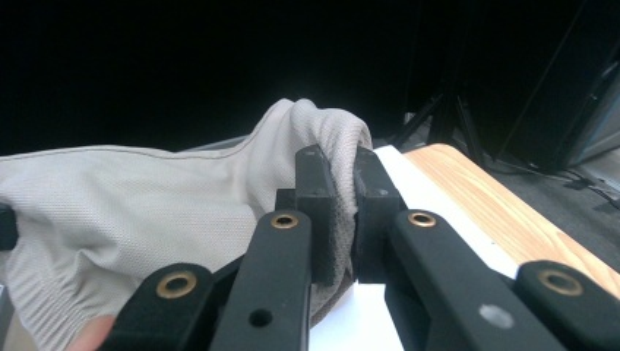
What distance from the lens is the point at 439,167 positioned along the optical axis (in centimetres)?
47.7

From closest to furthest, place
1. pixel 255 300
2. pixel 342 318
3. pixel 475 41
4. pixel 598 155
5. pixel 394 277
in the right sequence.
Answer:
pixel 255 300, pixel 394 277, pixel 342 318, pixel 475 41, pixel 598 155

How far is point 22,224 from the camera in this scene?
15.0cm

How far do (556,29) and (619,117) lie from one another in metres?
0.576

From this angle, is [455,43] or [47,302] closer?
[47,302]

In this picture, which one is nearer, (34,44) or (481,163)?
(34,44)

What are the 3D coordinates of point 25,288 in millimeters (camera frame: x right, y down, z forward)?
(-126, 51, 141)

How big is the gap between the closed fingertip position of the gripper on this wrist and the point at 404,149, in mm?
1521

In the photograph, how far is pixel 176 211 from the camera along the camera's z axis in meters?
0.163

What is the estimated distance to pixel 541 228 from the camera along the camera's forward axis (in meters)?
0.384

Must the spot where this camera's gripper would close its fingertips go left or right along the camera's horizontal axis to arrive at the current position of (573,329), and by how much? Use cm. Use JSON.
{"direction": "right", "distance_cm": 3.3}

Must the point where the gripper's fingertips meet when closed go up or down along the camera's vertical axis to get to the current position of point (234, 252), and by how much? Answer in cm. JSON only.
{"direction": "down", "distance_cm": 3.1}

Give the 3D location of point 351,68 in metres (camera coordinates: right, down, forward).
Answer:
(0.160, -0.406, 1.204)

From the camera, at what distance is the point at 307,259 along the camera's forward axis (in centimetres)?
6.3

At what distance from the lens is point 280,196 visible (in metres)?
0.098

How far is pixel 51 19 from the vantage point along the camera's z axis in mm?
780

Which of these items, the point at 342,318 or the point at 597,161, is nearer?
the point at 342,318

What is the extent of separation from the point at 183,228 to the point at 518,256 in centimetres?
36.4

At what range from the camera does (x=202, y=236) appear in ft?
0.519

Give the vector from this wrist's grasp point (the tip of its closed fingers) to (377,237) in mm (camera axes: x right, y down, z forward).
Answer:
(9, 10, -31)

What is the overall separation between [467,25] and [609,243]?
962 millimetres

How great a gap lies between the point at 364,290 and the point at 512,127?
3.950ft

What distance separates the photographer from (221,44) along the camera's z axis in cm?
97.1

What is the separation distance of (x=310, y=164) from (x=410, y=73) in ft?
4.487

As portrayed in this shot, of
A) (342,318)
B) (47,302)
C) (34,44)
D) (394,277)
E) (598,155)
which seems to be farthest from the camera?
(598,155)

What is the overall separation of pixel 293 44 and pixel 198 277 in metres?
1.100

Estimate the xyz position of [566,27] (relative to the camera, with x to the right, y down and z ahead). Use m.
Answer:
(0.780, -0.450, 0.958)
